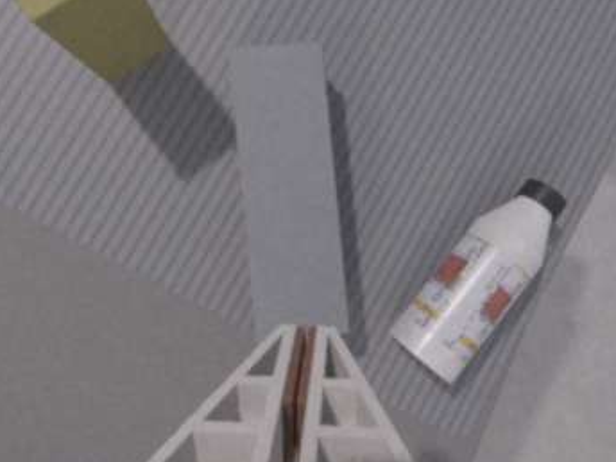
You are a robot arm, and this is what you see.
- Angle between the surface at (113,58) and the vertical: 0 deg
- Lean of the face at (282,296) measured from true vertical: 90 deg
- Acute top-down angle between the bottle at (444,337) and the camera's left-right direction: 50 deg
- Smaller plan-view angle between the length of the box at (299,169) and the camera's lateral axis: 84 deg
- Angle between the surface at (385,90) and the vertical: 90 deg
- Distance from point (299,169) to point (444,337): 0.131 metres
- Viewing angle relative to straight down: 6 deg
